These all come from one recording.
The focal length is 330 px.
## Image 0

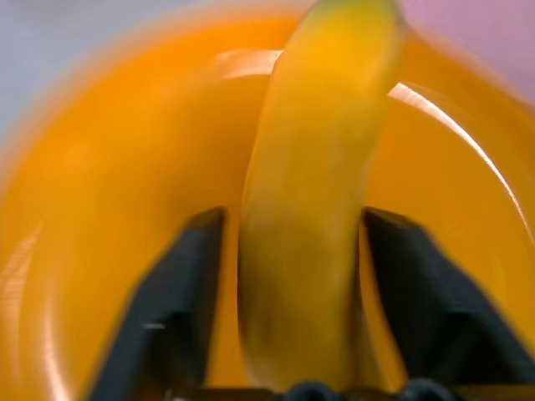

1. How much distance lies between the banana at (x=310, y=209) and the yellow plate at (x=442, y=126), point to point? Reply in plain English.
Approximately 90 mm.
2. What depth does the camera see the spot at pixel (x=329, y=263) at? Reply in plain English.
The camera is 82 mm from the spot at pixel (x=329, y=263).
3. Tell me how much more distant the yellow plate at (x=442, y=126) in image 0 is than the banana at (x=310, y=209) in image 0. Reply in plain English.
55 mm more distance.
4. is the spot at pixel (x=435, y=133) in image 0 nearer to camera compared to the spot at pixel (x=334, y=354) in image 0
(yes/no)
No.
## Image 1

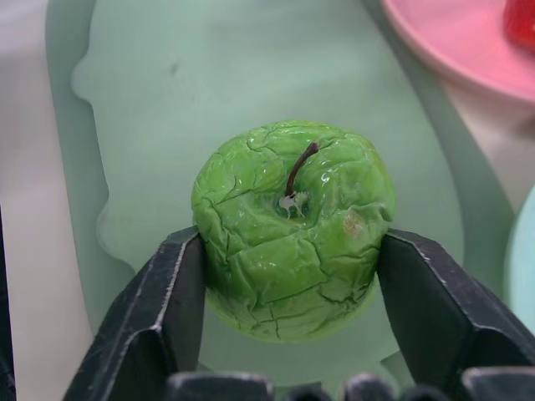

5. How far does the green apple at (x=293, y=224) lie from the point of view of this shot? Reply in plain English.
I'd say 83 mm.
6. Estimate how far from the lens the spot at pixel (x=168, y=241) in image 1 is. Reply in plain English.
That's 81 mm.
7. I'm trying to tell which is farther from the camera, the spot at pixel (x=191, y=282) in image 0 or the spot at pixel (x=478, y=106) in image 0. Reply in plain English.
My answer is the spot at pixel (x=478, y=106) in image 0.
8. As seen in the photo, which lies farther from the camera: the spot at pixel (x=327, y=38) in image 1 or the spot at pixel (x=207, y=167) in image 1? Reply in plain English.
The spot at pixel (x=327, y=38) in image 1 lies farther out.
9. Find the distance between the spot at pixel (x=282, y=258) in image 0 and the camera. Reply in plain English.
Maybe 82 mm.
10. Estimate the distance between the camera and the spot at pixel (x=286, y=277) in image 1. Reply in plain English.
The spot at pixel (x=286, y=277) in image 1 sits about 80 mm away.
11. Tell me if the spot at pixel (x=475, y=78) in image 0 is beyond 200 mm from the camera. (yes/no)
No.
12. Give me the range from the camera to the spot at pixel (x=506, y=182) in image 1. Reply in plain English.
Maybe 159 mm.
